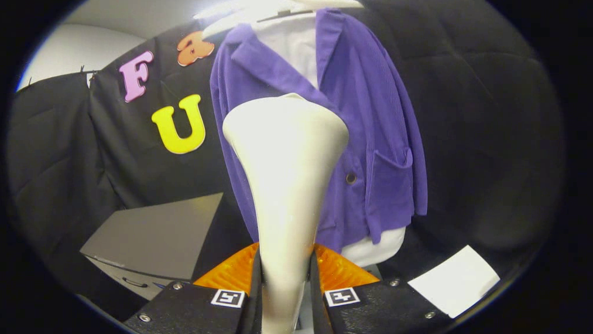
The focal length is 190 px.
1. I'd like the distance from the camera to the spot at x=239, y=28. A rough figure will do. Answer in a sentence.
The spot at x=239, y=28 sits about 11 in away.
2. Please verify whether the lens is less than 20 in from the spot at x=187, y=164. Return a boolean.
false
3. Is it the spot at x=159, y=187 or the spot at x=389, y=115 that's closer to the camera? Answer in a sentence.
It looks like the spot at x=389, y=115 is nearer.
